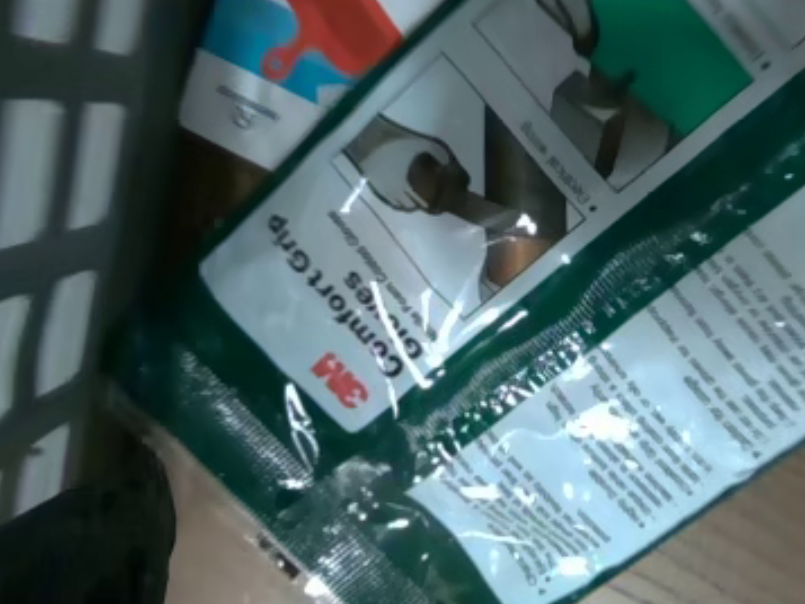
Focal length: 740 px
* **the packet at (609, 244) lateral offset from jaws (meters):** right by 0.025
* **the packet at (609, 244) forward distance from tips along the tool axis (meters):** 0.088
